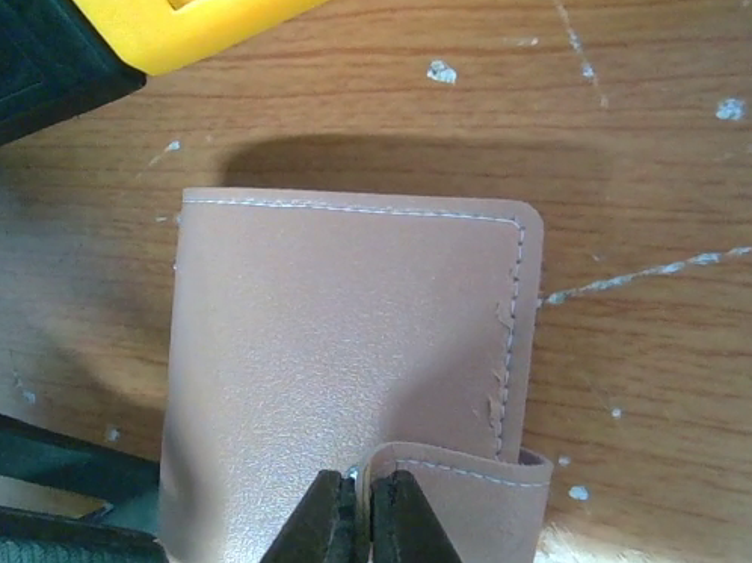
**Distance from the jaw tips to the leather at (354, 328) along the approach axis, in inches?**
0.8in forward.

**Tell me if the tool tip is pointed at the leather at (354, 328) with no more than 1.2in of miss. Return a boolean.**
true

